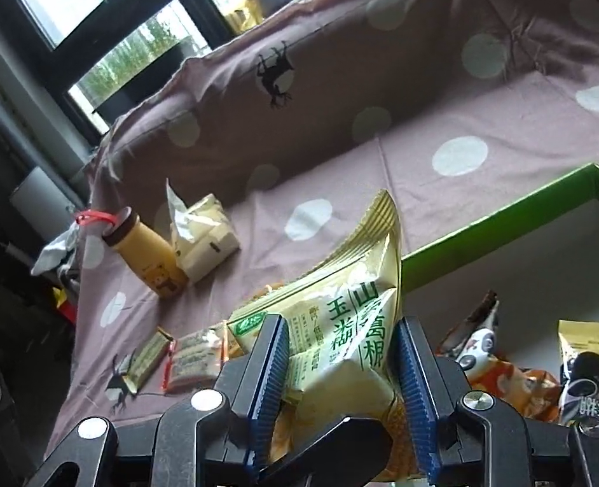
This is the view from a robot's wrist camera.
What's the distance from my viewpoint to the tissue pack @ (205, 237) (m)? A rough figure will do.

0.52 m.

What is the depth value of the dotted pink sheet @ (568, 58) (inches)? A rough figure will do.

15 in.

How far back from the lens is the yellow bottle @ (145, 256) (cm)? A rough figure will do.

52 cm.

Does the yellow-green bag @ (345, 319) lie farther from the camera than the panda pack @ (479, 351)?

No.

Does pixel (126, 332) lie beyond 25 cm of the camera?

Yes.

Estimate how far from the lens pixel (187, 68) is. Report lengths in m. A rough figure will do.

0.65 m.

